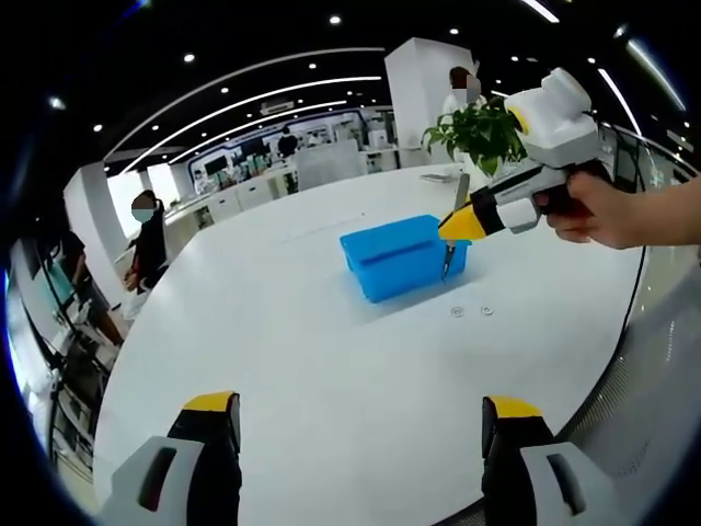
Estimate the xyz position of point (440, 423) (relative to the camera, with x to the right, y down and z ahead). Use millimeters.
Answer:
(69, 121, 166)

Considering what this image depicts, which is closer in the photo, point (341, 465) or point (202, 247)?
point (341, 465)

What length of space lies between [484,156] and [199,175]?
585.5 centimetres

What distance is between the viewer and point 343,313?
0.990 ft

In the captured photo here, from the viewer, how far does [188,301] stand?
39.8 cm

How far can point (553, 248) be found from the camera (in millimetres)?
338

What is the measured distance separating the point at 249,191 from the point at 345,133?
167.4cm

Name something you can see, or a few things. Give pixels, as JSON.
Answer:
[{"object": "tweezers", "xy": [460, 194]}]

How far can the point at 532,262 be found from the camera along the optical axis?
316 mm

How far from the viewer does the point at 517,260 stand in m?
0.327

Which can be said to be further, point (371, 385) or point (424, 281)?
point (424, 281)

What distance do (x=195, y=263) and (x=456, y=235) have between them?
0.699m

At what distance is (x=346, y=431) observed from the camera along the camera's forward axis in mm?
176

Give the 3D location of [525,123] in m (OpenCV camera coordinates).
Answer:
(0.123, -0.121, 0.109)

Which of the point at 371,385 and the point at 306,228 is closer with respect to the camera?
the point at 371,385

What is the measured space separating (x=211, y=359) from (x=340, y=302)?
206 mm

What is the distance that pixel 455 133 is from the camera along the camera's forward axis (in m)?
0.581

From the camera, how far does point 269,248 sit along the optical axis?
20.55 inches
